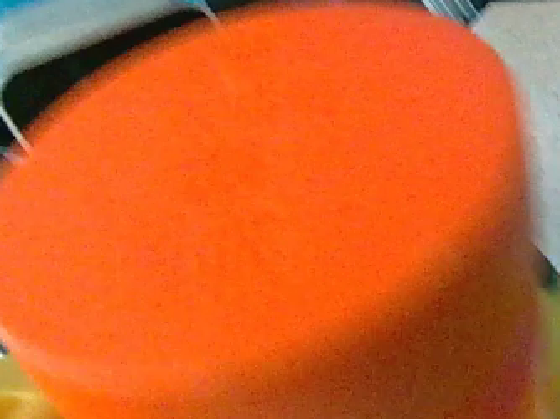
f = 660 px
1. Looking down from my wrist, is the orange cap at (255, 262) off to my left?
Yes.
